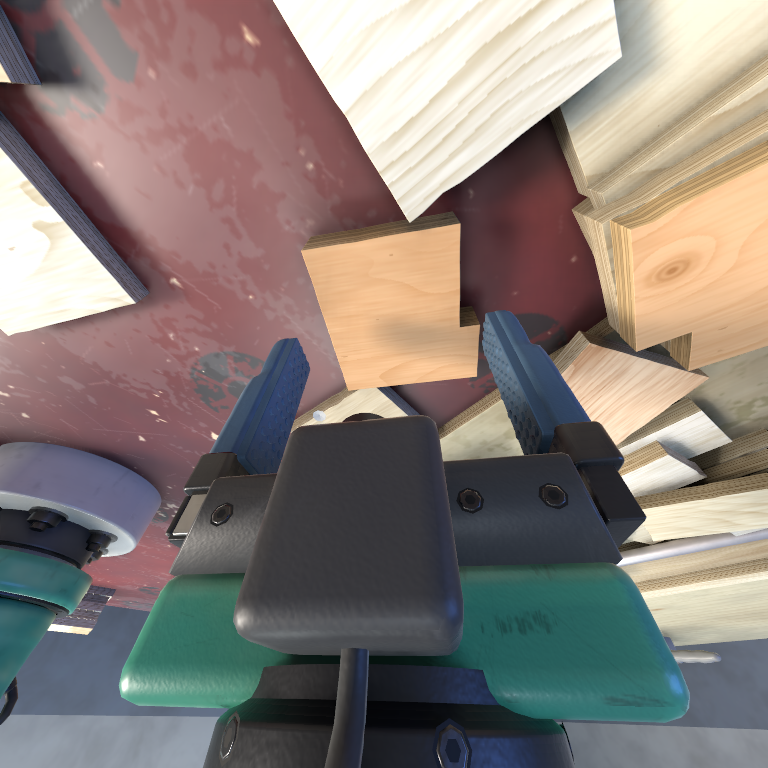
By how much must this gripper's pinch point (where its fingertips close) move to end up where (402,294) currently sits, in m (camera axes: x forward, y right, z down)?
(0.012, 0.006, -0.024)

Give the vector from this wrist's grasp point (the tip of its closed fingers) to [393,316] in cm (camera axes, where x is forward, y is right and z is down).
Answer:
(2.0, 0.2, -1.6)

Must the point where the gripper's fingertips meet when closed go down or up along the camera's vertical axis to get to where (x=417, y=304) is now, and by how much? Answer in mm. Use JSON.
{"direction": "up", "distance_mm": 21}

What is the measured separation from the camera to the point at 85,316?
17.3 centimetres

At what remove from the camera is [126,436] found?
24.9 cm

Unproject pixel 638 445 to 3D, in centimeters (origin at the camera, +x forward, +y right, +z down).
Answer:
(20.7, 17.8, 4.3)

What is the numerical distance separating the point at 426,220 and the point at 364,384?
92 millimetres

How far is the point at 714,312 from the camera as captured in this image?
0.112 meters

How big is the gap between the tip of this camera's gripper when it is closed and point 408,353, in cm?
3.7

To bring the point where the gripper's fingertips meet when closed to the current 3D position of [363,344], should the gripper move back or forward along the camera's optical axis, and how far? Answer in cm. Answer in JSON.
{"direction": "forward", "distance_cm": 3.2}

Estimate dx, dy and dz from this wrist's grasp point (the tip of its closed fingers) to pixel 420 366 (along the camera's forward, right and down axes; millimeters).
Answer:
(41, 18, 8)

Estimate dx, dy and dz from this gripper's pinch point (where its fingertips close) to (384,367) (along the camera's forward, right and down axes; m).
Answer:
(0.042, -0.003, 0.008)

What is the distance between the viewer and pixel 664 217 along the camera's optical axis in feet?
0.299

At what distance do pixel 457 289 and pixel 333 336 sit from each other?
66mm

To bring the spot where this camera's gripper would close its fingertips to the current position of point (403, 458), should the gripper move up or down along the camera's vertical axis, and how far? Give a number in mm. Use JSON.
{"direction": "down", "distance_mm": 28}

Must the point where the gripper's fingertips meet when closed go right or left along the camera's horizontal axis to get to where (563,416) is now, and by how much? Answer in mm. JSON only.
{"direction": "right", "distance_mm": 41}

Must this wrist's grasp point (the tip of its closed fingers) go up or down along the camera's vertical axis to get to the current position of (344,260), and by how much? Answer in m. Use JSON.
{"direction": "up", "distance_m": 0.036}

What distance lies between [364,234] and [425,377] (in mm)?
82

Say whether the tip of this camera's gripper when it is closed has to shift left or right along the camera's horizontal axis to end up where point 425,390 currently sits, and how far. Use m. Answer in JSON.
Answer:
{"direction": "right", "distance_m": 0.026}

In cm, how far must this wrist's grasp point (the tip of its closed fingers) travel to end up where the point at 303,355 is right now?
3.8
